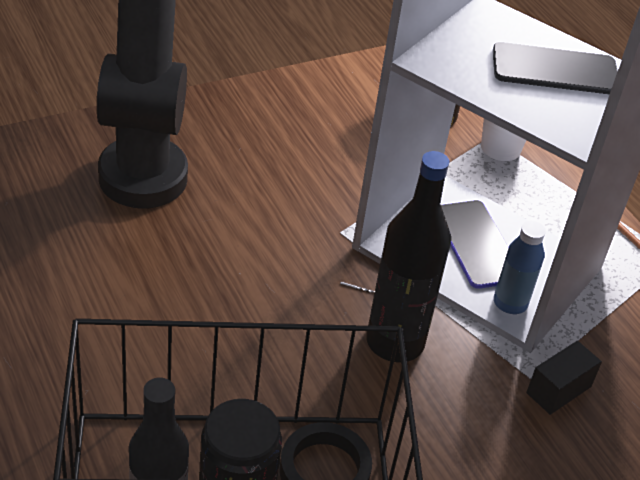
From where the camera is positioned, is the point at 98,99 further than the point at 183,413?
Yes

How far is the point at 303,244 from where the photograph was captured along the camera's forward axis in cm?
160.1

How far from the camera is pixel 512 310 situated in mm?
1525

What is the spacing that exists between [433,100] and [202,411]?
1.667 ft

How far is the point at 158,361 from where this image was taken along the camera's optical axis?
4.701ft

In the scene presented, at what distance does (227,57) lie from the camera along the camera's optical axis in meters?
3.29

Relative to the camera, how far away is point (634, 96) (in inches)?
49.84

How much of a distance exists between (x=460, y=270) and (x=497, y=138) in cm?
25.8

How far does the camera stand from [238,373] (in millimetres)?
1432

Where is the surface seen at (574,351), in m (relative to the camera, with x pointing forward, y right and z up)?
(1.443, 0.311, -0.136)

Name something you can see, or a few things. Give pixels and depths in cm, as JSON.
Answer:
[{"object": "box", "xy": [563, 377], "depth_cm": 141.2}, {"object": "bottle", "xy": [521, 269], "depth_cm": 147.3}]

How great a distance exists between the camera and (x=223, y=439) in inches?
47.24

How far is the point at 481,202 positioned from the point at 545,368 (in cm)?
32.6

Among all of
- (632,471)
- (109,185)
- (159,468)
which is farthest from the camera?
(109,185)

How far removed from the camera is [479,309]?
1.53 m

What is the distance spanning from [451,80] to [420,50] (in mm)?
64

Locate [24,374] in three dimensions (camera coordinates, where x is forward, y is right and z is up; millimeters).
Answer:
(1399, -350, -160)

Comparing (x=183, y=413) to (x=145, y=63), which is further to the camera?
(x=145, y=63)
